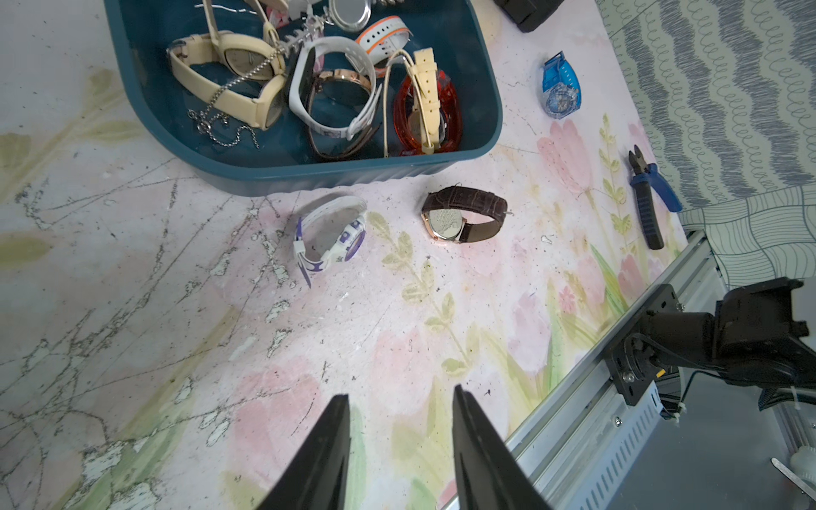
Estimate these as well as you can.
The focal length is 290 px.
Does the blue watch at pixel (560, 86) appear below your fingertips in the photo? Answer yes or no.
no
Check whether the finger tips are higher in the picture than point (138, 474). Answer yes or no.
yes
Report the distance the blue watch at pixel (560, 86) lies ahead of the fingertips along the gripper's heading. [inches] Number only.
13.2
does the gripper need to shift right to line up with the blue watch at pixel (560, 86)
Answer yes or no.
yes
